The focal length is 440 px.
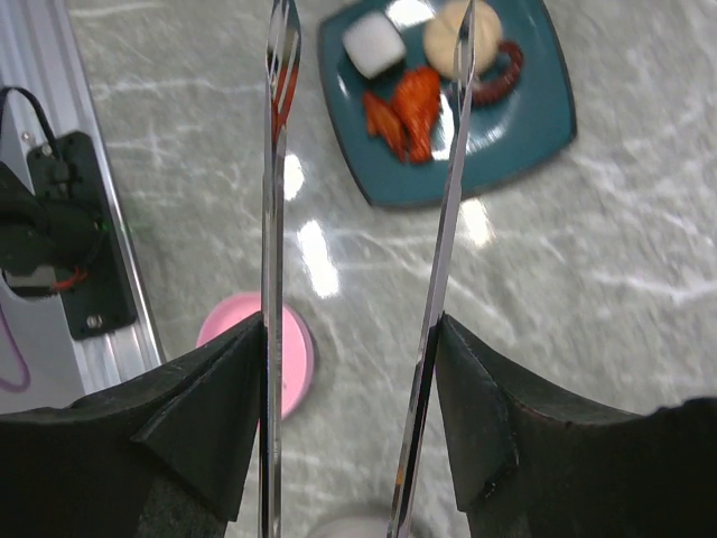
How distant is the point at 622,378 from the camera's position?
13.57 inches

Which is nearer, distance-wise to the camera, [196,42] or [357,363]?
[357,363]

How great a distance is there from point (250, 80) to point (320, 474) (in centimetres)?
36.3

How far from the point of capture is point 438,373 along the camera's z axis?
0.13 meters

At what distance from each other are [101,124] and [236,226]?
0.18m

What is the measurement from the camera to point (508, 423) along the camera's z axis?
68 mm

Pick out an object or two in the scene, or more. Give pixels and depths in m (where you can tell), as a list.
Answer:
- pink lid (289, 364): 0.380 m
- teal plate (527, 135): 0.342 m
- beige bun (450, 34)
- white cube (373, 45): 0.343 m

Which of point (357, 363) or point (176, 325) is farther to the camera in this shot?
point (176, 325)

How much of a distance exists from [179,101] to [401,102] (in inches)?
8.70

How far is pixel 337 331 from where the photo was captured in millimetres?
387

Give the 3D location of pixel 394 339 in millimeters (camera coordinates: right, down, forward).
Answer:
(24, 62, 378)

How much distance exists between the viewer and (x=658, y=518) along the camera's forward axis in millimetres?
38

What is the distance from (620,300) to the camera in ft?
1.13

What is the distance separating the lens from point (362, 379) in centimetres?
38.3

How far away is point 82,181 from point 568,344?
1.537 ft

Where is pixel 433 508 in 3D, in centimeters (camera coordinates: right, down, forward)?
(5.6, 20.4, 37.0)

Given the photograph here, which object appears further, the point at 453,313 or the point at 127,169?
the point at 127,169

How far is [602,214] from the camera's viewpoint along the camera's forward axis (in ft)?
1.15
